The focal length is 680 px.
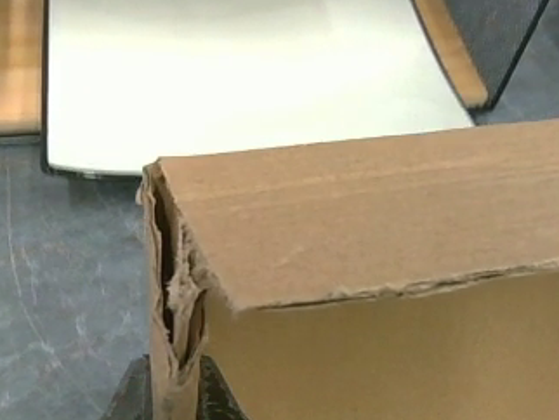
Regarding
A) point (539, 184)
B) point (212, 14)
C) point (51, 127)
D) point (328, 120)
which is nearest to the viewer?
point (539, 184)

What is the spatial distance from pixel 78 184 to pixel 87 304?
0.07 meters

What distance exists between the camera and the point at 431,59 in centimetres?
39.4

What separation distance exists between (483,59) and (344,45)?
0.263ft

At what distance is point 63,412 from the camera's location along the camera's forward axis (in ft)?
0.89

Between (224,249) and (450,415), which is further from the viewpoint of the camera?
(450,415)

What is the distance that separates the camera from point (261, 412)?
160 mm

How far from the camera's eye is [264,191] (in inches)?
4.47

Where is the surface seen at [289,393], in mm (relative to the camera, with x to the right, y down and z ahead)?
(2, 44, 163)

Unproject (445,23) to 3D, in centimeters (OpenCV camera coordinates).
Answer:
(9.9, -11.2, 44.6)

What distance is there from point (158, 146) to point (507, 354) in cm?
20.2

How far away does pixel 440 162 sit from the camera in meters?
0.12

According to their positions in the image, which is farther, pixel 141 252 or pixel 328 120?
pixel 328 120

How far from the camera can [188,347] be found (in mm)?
91

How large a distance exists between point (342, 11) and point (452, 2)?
2.95 inches

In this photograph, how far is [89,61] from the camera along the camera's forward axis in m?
0.36

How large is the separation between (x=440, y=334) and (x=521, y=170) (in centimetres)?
6.4

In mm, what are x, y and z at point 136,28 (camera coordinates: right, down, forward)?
(-81, -101, 388)

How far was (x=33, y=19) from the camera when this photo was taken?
40.7 centimetres

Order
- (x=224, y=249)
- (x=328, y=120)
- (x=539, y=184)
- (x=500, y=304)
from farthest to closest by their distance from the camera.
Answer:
(x=328, y=120)
(x=500, y=304)
(x=539, y=184)
(x=224, y=249)

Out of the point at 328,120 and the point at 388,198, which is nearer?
the point at 388,198

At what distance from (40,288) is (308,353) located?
0.618 ft

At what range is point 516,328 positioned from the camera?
0.18m
